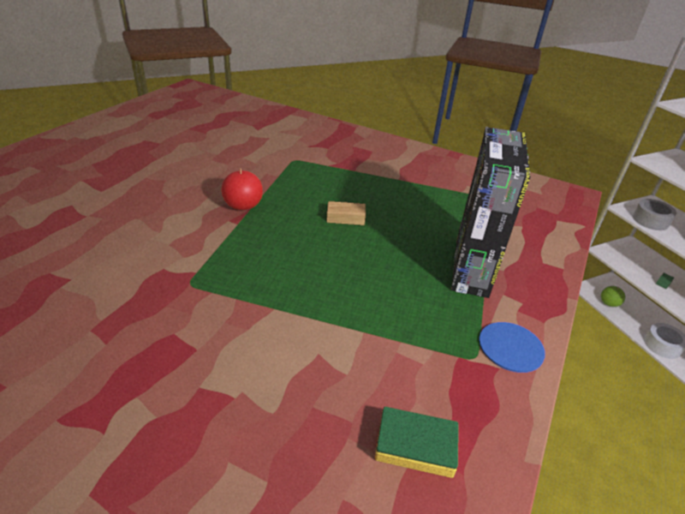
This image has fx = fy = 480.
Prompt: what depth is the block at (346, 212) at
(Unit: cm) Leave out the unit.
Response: 88.2

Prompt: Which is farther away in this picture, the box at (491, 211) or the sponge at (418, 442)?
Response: box

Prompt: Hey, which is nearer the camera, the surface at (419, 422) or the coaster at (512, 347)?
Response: surface at (419, 422)

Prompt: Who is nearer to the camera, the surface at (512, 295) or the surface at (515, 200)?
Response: surface at (515, 200)

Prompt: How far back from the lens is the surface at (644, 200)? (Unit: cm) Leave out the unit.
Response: 147.2

